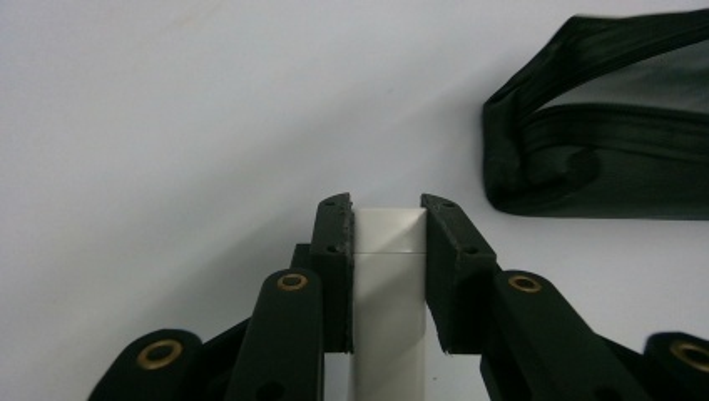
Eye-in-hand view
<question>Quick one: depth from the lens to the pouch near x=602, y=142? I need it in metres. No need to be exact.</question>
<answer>The range from the camera to the pouch near x=602, y=142 is 0.11 m.</answer>
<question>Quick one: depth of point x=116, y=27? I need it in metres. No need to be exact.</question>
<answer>The range from the camera to point x=116, y=27 is 0.17 m.</answer>
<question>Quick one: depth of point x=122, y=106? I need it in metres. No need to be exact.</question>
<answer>The range from the camera to point x=122, y=106 is 0.16 m.</answer>
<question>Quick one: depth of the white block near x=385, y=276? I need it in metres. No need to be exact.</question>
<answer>The range from the camera to the white block near x=385, y=276 is 0.09 m.</answer>
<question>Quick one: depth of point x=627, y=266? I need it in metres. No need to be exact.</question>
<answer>The range from the camera to point x=627, y=266 is 0.17 m.</answer>
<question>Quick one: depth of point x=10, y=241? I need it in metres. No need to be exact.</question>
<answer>The range from the camera to point x=10, y=241 is 0.14 m.</answer>
